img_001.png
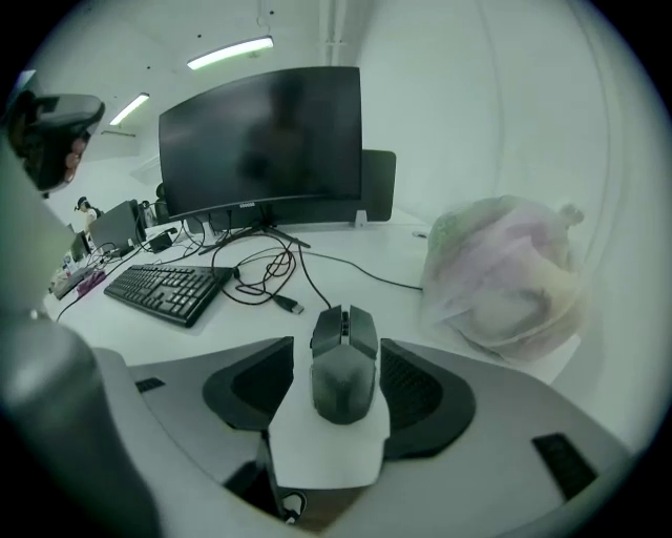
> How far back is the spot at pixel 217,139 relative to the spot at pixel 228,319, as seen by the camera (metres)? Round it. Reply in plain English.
Depth difference is 0.10 meters.
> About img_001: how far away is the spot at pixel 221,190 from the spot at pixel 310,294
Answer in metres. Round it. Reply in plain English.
Best guess: 0.39 meters.
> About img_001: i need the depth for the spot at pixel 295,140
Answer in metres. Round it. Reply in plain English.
That's 0.32 meters.
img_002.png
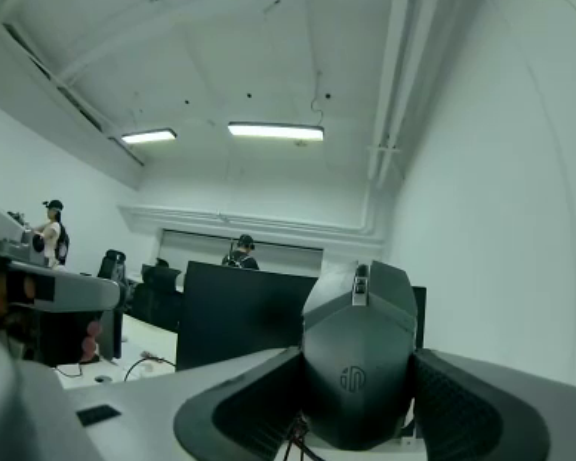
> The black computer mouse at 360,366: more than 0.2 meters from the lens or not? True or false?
False.
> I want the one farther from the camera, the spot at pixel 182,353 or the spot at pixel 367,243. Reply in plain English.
It would be the spot at pixel 367,243.
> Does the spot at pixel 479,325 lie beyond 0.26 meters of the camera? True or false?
True.
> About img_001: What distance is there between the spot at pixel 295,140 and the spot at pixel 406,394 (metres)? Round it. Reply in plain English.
It comes to 0.47 meters.
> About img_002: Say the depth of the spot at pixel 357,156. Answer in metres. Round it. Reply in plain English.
Somewhere near 3.34 meters.
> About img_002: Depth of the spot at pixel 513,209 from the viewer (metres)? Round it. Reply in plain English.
Estimated at 0.52 meters.
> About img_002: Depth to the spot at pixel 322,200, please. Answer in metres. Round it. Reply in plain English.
It's roughly 3.56 meters from the lens.
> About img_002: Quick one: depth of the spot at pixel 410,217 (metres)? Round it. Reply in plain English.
2.10 meters or so.
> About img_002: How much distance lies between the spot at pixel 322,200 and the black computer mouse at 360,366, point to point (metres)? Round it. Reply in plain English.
That's roughly 3.56 meters.
